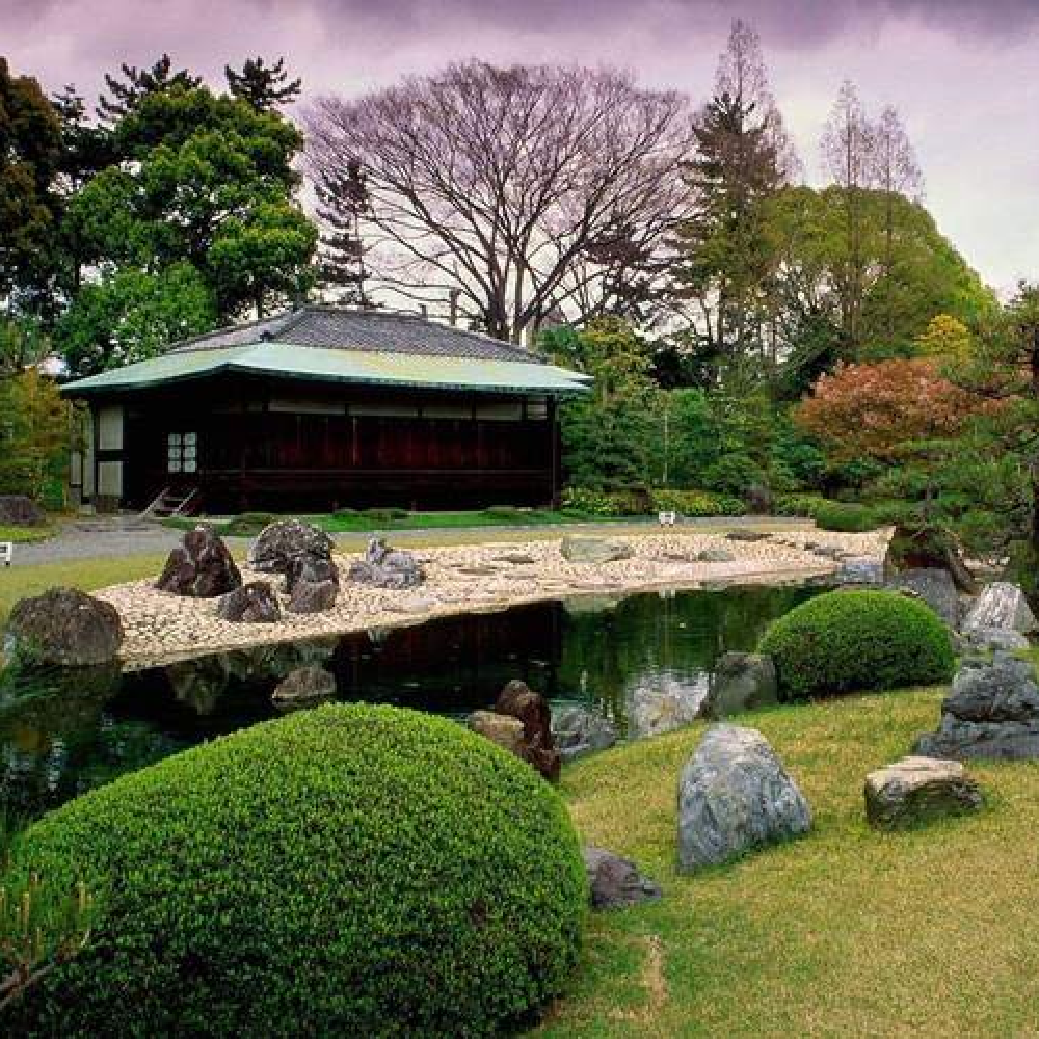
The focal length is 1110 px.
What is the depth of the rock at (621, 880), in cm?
444.5
